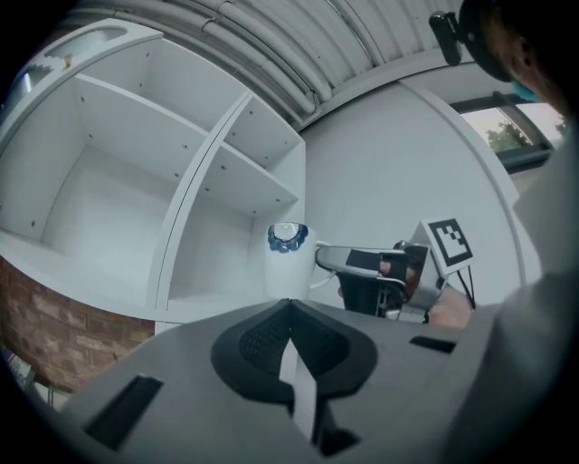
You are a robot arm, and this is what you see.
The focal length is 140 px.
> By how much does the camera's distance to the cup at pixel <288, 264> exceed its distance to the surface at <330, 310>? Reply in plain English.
Roughly 7.6 centimetres.
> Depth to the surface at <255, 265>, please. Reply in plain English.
The surface at <255, 265> sits about 46.1 centimetres away.
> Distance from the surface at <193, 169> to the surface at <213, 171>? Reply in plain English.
roughly 13.0 centimetres
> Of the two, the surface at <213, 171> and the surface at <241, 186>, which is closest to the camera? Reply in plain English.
The surface at <213, 171>, by the look of it.
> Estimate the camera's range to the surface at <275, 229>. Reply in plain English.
I'd estimate 17.6 centimetres.
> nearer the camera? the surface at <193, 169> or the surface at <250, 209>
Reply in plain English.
Closer: the surface at <193, 169>
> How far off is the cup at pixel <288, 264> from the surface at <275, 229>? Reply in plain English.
~4.8 centimetres
